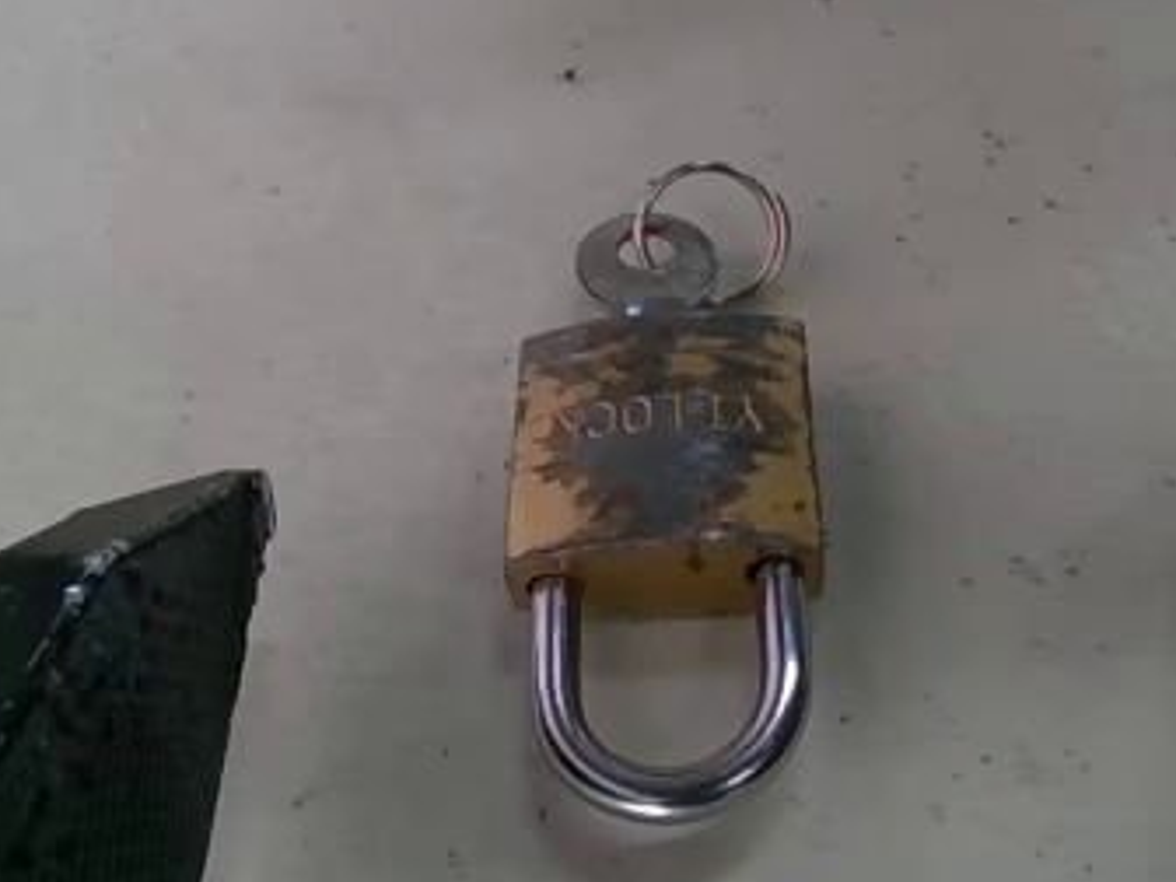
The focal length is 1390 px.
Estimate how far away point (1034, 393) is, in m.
0.11
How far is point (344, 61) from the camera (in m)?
0.14
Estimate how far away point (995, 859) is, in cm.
9.0
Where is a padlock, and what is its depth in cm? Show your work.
Location: (666, 460)
Edge pixels: (666, 313), (666, 820)
Size in pixels = 820 − 313 = 507 px
Physical size ≈ 3.8 cm
Distance from the camera = focal length × physical size / size in pixels = 1390 × 3.8 / 507 = 10.4 cm
